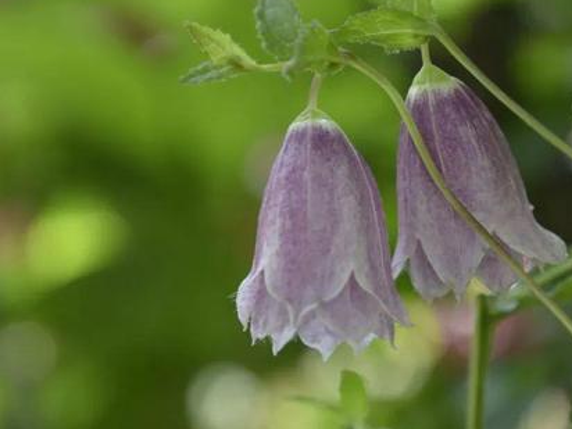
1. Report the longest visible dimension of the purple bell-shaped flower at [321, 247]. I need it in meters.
0.044 meters
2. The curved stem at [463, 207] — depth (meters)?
0.347 meters
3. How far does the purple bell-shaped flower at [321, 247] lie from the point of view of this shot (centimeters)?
36.0 centimeters
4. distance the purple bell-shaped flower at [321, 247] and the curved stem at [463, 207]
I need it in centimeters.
2.9 centimeters
